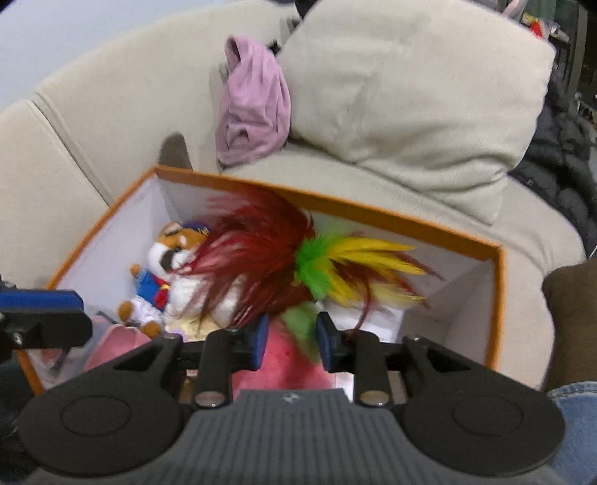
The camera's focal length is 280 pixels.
**Looking at this photo, is the mauve garment located at (253, 104) farther from the camera than the orange box located at (373, 212)?
(A) Yes (B) No**
(A)

**depth of the big cushion located at (410, 93)
(A) 13.9 cm (B) 28.0 cm**
(B)

**What is the distance between the camera and the blue coat located at (147, 288)?
(A) 23.2 cm (B) 13.8 cm**
(A)

**Tell me how far into the scene the spot at pixel (210, 47) sits, measured from the camera.
(A) 26.6 cm (B) 18.7 cm (C) 37.7 cm**
(C)

**I want to know how far the spot at pixel (405, 173) is from the camera.
(A) 14.1 cm (B) 3.0 cm (C) 30.6 cm (D) 6.5 cm**
(C)

**How far is the spot at pixel (308, 145) from me, looking through this camera?
(A) 79.4 cm (B) 38.5 cm (C) 163.8 cm (D) 338.1 cm**
(B)

**What is the depth value of the spot at pixel (353, 134)?
(A) 5.6 cm (B) 32.3 cm (C) 10.1 cm (D) 18.0 cm**
(B)

